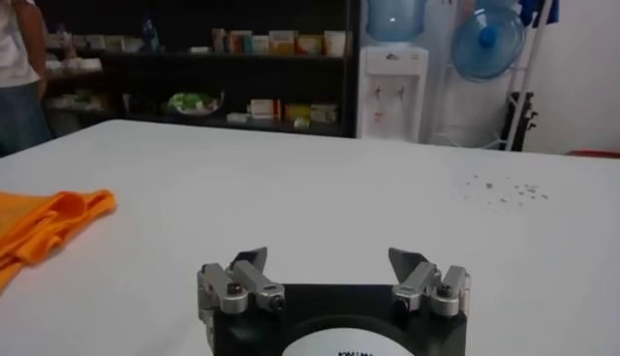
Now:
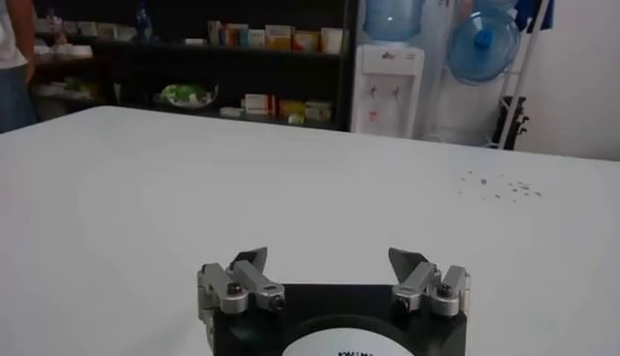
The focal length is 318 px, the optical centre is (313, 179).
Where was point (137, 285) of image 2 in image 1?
[151, 302]
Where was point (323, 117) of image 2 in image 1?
[328, 119]
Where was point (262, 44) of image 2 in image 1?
[265, 49]
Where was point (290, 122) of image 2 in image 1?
[295, 126]
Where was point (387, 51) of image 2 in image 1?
[390, 52]
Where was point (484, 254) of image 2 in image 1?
[490, 262]
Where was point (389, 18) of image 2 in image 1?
[392, 19]
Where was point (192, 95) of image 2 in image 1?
[199, 102]
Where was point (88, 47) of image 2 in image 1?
[97, 60]
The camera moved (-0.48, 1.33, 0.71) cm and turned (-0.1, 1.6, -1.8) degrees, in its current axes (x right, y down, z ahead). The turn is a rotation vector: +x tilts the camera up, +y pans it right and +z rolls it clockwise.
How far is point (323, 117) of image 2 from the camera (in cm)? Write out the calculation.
Match in image 1: (328, 119)
Lens distortion: small
Without the rotation = (328, 119) rotated by (0.1, -1.6, 1.8) degrees = (321, 119)
Parallax in x = 321 − 323 = -2 px, too small to triangulate
Depth by eye ≈ 183.4 cm
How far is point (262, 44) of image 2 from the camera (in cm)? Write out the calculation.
Match in image 1: (265, 49)
Lens distortion: small
Without the rotation = (265, 49) rotated by (0.1, -1.6, 1.8) degrees = (260, 46)
Parallax in x = 260 − 262 = -2 px, too small to triangulate
Depth by eye ≈ 176.0 cm
